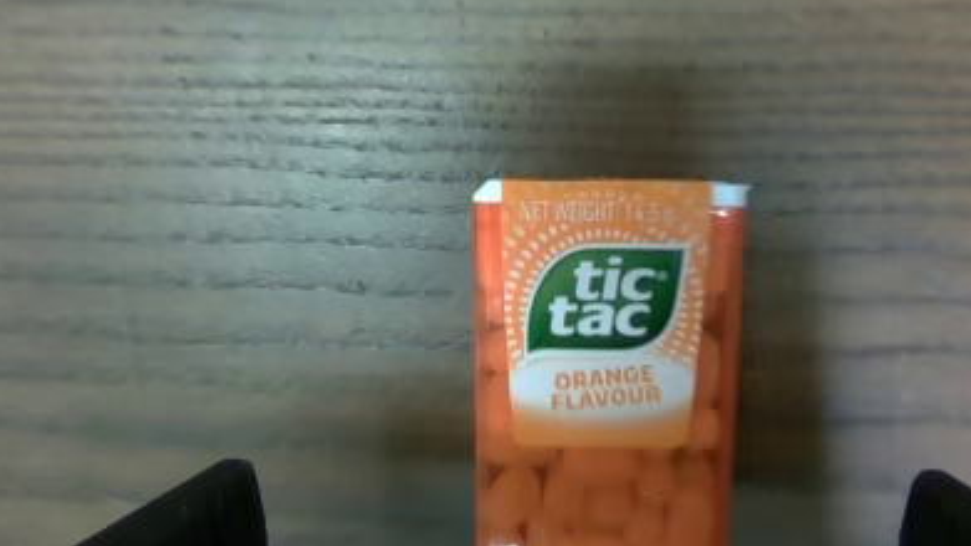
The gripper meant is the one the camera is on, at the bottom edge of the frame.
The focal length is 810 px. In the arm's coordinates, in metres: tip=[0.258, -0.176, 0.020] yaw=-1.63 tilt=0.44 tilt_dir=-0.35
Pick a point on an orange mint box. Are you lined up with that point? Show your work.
Orange mint box: pixel (604, 403)
Spot straight below the gripper: (567, 515)
Gap right in the image ~ 0.004 m
Gap up in the image ~ 0.014 m
Image right, in the arm's axes = (cos(yaw), sin(yaw)) = (cos(-1.63), sin(-1.63)) = (-0.059, -0.998)
Image up, in the arm's axes = (-sin(yaw), cos(yaw)) = (0.998, -0.059)
Move = gap right * image right + gap up * image up = 0.004 * (-0.059, -0.998) + 0.014 * (0.998, -0.059) = (0.014, -0.005) m
Target = tip + move = (0.258, -0.176) + (0.014, -0.005) = (0.272, -0.181) m
Length of the move = sqrt(0.014**2 + (-0.005)**2) = 0.015 m
Lined up (within 0.02 m)? 0.015 < 0.02, so yes
